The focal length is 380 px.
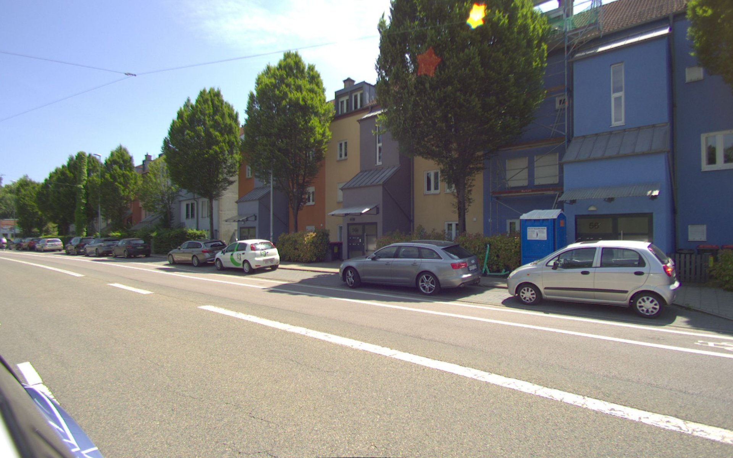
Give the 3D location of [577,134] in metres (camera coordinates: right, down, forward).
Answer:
(8.31, -3.49, 14.64)

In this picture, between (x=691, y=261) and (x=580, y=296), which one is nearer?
(x=580, y=296)

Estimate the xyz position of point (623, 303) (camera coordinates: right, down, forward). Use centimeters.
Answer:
(560, 157, 811)

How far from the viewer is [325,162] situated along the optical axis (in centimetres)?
2582

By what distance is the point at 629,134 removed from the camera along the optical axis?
1330cm

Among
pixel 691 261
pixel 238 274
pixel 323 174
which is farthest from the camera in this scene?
pixel 323 174

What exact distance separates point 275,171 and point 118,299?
48.9 feet

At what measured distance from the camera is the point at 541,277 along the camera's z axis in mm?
8970

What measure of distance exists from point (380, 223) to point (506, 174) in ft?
20.7

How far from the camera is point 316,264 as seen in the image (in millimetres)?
20852

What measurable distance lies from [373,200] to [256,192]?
1266cm

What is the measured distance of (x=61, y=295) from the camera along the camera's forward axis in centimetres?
998

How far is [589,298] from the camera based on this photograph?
8337 millimetres

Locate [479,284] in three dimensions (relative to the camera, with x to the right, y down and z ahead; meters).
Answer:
(3.36, 1.56, 10.76)

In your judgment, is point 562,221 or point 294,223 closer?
point 562,221

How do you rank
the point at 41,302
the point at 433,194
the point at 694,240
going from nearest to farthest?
the point at 41,302, the point at 694,240, the point at 433,194

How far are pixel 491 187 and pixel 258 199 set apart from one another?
15929mm

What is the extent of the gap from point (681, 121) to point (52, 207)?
64.2m

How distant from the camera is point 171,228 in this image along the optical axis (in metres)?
32.6

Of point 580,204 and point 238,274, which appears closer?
point 580,204

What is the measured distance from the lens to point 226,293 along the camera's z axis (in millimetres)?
10375

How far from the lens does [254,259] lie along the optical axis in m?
17.5

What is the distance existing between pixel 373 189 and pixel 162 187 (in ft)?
98.4
